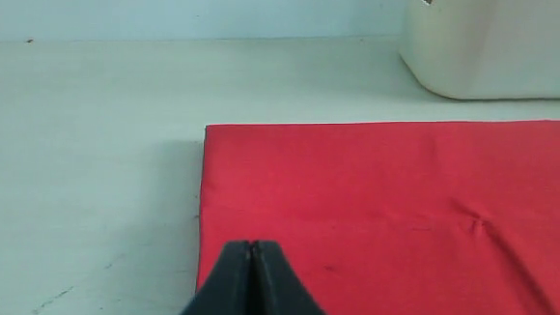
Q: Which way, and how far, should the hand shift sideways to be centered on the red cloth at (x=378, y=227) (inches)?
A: 3.7 inches right
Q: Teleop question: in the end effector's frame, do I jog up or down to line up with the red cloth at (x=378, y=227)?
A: down
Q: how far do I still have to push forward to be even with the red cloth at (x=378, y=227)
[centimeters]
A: approximately 21.4 centimeters
